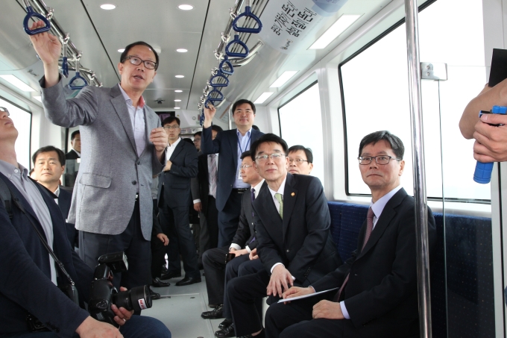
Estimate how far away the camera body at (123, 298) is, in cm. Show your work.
Opposite edges: (118, 252), (118, 327)
True size: about 31.0 cm
Apparent size = 327 - 252 = 75 px
Focal length: about 440 px
Depth = focal length * true size / apparent size = 440 * 31.0 / 75 = 181.9 cm
